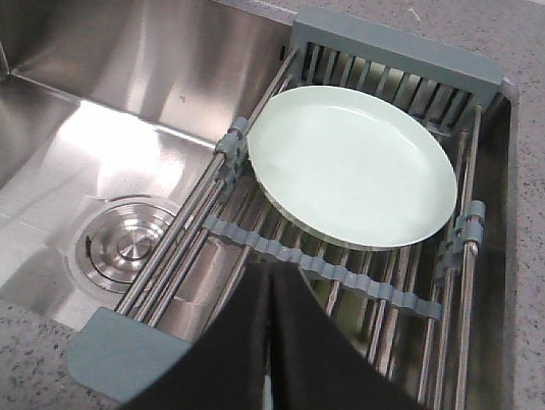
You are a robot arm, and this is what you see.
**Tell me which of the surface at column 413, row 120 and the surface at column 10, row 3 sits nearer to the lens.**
surface at column 413, row 120

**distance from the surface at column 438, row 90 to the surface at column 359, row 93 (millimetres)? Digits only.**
70

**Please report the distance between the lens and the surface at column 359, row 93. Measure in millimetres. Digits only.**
466

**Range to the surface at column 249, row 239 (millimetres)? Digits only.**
371

